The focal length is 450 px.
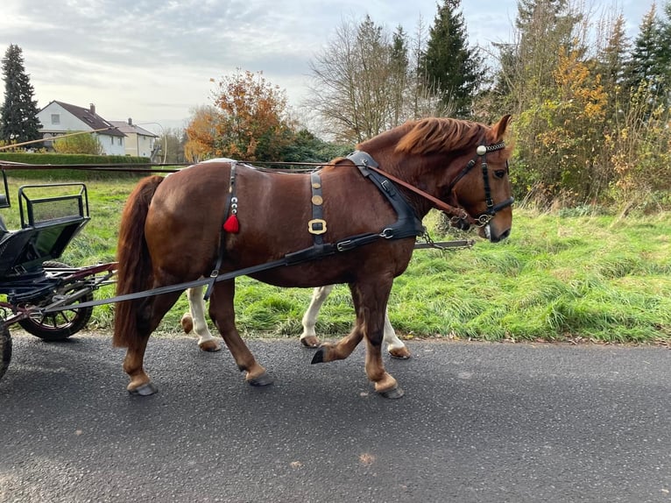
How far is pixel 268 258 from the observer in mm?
2838

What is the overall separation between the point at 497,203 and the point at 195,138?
1870cm

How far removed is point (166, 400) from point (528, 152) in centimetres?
1045

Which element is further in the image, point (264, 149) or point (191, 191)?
point (264, 149)

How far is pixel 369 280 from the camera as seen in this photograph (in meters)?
2.89

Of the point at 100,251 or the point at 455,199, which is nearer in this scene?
the point at 455,199

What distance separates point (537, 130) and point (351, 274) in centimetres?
968

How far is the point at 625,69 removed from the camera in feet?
44.4

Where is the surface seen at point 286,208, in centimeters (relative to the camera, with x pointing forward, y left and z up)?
(279, 31, 27)

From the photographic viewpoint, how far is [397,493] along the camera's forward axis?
2.06 metres

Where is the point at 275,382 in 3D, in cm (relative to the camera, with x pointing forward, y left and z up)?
(317, 42, -93)

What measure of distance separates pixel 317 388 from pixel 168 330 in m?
1.75

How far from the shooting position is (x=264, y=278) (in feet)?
9.82

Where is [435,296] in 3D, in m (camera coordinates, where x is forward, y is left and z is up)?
(4.84, -1.08, -0.49)

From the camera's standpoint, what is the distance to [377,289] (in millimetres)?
2881

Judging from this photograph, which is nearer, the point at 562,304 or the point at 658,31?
the point at 562,304

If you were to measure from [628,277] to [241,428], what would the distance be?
4.90 meters

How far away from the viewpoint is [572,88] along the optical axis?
10.6 metres

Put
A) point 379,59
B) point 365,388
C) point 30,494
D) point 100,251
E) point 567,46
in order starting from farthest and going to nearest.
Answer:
point 379,59
point 567,46
point 100,251
point 365,388
point 30,494

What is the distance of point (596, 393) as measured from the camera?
2.99m

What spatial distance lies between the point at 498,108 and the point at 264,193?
12.8m

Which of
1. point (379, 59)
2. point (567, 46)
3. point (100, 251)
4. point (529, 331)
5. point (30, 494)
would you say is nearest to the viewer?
point (30, 494)

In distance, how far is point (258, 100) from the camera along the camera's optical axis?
778 inches
